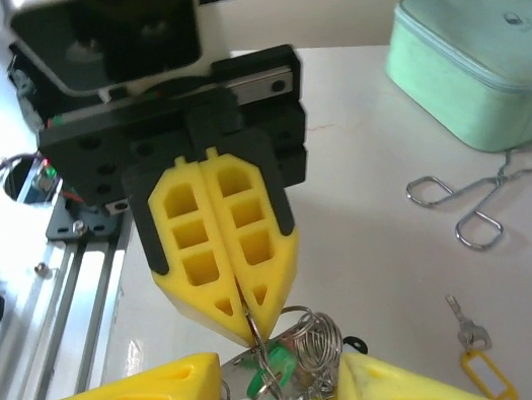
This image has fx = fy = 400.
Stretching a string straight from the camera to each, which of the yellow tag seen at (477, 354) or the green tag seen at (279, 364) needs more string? the yellow tag
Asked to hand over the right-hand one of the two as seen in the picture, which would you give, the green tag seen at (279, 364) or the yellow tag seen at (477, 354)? the yellow tag
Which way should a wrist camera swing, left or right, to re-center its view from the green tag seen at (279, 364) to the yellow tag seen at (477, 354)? right
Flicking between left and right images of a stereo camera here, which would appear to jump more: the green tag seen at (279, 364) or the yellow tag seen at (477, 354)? the green tag
